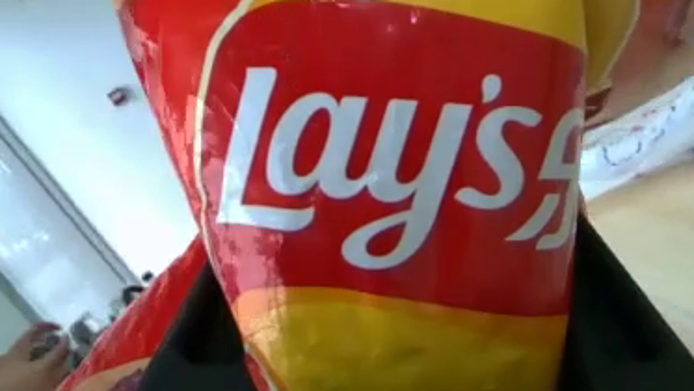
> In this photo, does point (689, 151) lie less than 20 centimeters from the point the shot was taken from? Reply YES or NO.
NO
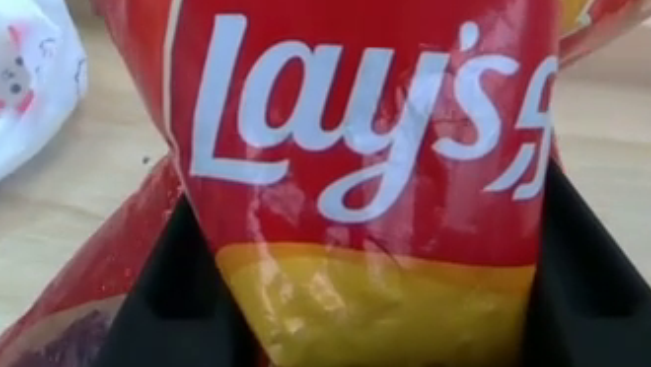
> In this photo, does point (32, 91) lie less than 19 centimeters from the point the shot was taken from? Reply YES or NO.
NO
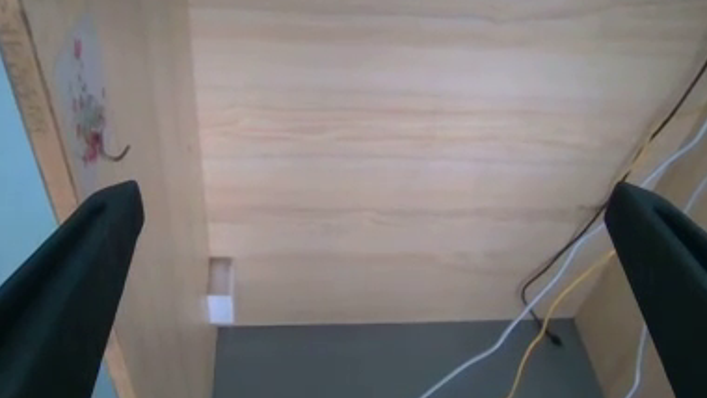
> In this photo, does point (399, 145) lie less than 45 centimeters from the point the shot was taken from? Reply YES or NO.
NO
